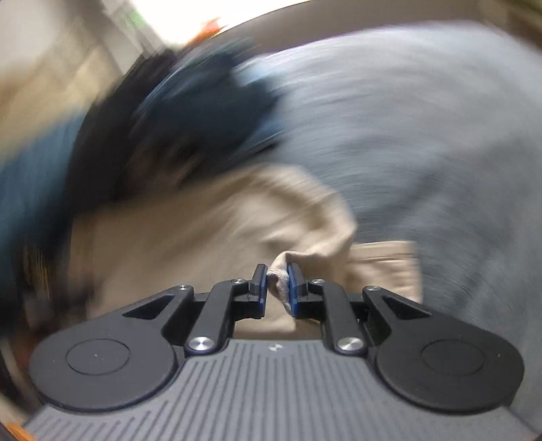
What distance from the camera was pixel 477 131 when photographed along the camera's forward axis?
246 mm

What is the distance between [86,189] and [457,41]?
106.9cm

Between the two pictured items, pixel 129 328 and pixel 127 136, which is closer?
pixel 129 328

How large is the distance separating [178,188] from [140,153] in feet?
0.349

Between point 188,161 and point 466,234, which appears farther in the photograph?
point 188,161

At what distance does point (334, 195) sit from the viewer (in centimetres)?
27.7

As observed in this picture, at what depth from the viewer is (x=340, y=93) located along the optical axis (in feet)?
1.464

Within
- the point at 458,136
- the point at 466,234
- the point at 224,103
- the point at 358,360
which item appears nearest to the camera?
the point at 358,360

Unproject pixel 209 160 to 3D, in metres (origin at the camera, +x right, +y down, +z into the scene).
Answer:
(-0.114, -0.105, 0.419)

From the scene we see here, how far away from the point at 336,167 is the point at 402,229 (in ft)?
0.415

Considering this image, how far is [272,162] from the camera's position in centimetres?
37.0

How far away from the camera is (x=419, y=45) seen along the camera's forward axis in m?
0.515

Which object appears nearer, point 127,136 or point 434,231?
point 434,231

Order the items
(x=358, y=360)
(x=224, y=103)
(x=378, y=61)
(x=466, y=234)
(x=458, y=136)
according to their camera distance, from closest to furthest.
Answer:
1. (x=358, y=360)
2. (x=466, y=234)
3. (x=458, y=136)
4. (x=224, y=103)
5. (x=378, y=61)

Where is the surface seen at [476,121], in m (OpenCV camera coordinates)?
(0.289, -0.144, 0.257)

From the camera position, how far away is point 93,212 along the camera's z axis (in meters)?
0.429

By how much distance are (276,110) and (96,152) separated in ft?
1.246

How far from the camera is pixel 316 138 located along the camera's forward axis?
369 mm

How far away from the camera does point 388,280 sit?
181 millimetres

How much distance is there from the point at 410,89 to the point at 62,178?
2.528ft

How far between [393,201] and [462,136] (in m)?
0.154

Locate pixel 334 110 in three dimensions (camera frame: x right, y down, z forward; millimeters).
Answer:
(104, -196, 408)

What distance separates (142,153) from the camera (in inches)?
16.01
